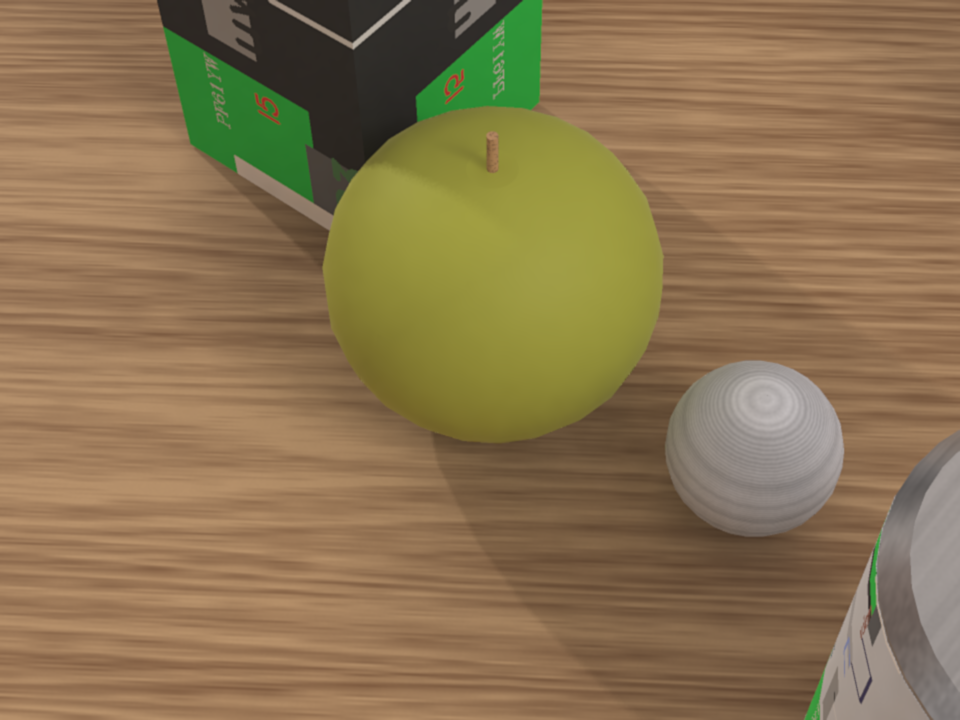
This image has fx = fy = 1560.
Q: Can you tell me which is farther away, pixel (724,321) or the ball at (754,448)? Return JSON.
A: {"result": "pixel (724,321)"}
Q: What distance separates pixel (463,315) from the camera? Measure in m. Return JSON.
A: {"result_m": 0.325}
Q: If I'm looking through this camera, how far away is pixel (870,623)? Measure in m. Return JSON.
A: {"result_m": 0.241}
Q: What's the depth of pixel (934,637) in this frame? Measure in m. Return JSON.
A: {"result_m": 0.227}
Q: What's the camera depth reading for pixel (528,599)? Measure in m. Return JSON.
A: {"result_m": 0.353}
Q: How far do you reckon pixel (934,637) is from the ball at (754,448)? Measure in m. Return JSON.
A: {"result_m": 0.108}
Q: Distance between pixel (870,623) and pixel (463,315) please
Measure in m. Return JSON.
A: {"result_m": 0.117}
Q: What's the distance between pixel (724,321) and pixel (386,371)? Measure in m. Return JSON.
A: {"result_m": 0.102}
